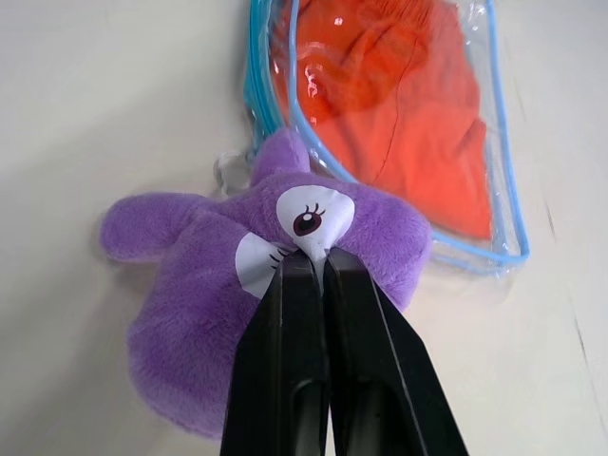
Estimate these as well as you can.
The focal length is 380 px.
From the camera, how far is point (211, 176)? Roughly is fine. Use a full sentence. Seen from the camera, point (211, 176) lies at a depth of 0.19 m.
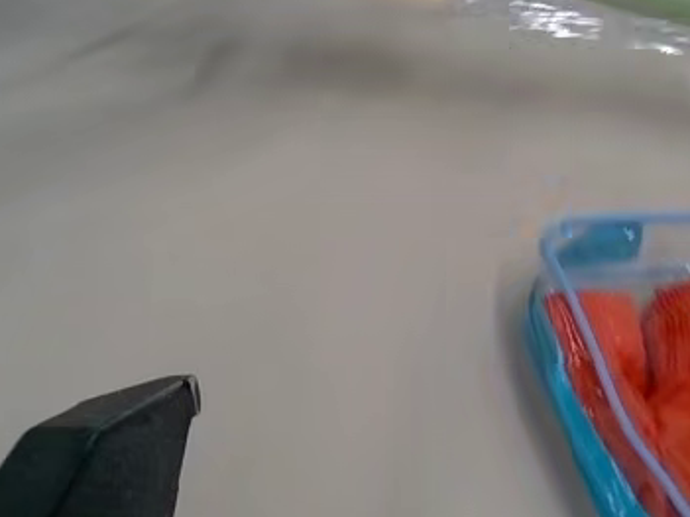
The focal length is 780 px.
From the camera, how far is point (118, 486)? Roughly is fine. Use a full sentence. Seen from the camera, point (118, 486) lies at a depth of 0.08 m.
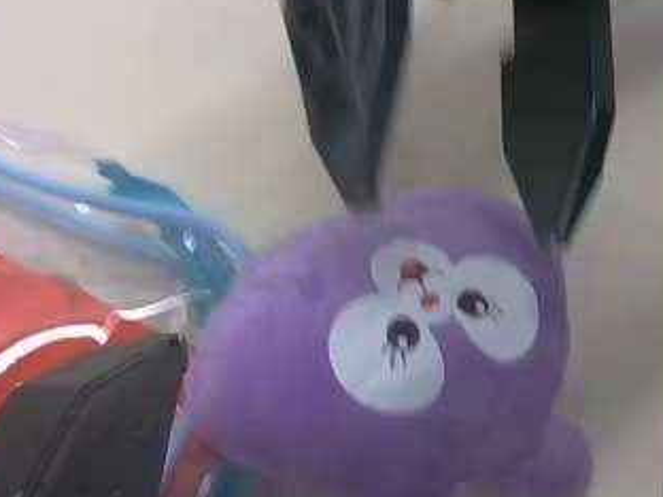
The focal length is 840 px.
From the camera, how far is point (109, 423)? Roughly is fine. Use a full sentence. Seen from the camera, point (109, 423) lies at a depth of 0.08 m.
